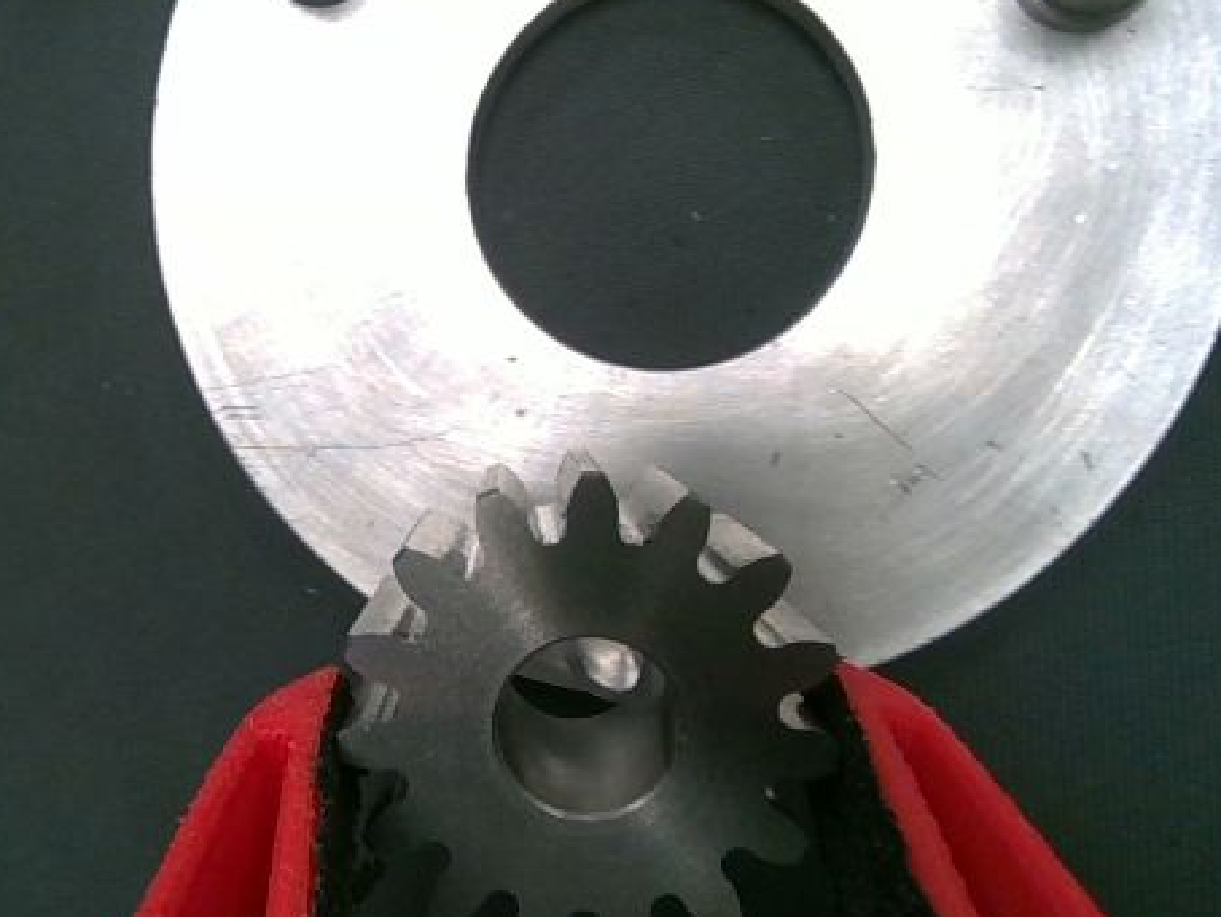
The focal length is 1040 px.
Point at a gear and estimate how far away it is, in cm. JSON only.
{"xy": [584, 668], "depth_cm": 10.4}
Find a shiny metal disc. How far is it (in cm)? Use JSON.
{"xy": [1004, 350], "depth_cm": 12.8}
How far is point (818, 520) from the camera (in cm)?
13.3
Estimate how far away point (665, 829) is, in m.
0.09
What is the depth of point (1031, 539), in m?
0.13
